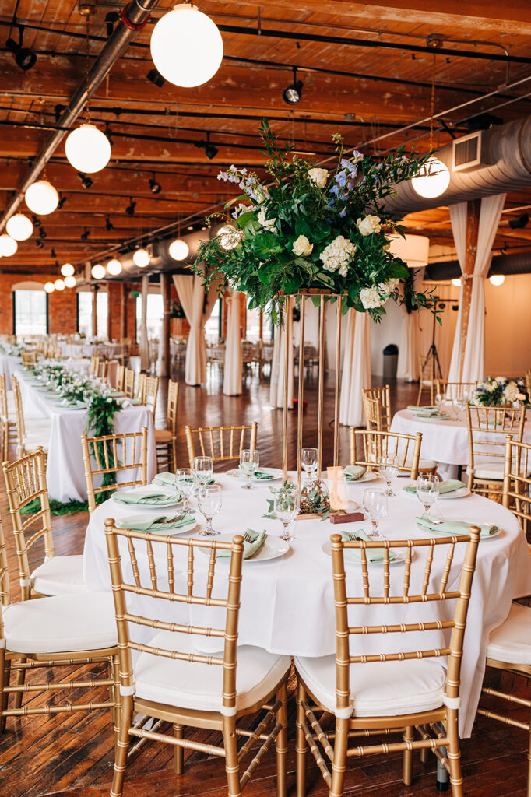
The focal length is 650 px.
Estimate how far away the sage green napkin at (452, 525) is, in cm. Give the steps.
Edge pixels: (415, 521), (498, 533)
Physical size ≈ 30.7 cm
Size in the image = √((498 − 415)² + (533 − 521)²) = 84 px
Depth = focal length × physical size ÷ size in the image = 650 × 30.7 ÷ 84 = 237.6 cm
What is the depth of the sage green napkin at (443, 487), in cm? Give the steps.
Edge pixels: (407, 492), (465, 483)
Physical size ≈ 26.8 cm
Size in the image = √((465 − 407)² + (492 − 483)²) = 59 px
Depth = focal length × physical size ÷ size in the image = 650 × 26.8 ÷ 59 = 295.3 cm
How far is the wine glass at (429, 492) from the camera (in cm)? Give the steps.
Edge pixels: (429, 473), (425, 512)
Physical size ≈ 14.7 cm
Size in the image = √((429 − 425)² + (512 − 473)²) = 39 px
Depth = focal length × physical size ÷ size in the image = 650 × 14.7 ÷ 39 = 245.0 cm
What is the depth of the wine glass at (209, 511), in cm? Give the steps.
Edge pixels: (208, 484), (211, 537)
Physical size ≈ 19.1 cm
Size in the image = √((211 − 208)² + (537 − 484)²) = 53 px
Depth = focal length × physical size ÷ size in the image = 650 × 19.1 ÷ 53 = 234.2 cm
